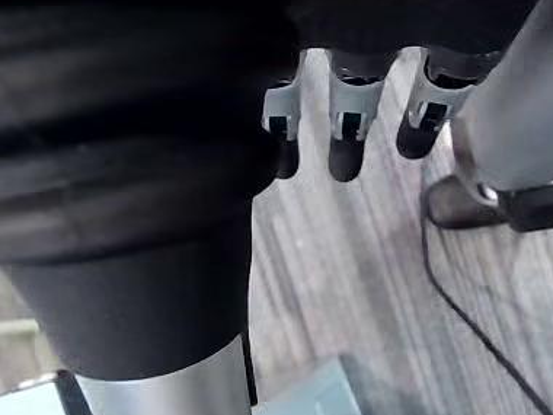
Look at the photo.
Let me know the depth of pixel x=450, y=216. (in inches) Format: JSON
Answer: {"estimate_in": 20.5}
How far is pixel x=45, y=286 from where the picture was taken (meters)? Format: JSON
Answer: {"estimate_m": 0.053}
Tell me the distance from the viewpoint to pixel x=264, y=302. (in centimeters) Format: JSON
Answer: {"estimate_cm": 63.6}
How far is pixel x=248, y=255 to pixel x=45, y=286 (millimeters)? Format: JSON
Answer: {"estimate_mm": 27}
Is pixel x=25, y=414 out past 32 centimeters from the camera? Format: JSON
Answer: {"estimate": true}
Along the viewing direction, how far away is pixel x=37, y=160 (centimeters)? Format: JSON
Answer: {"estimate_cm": 4.8}
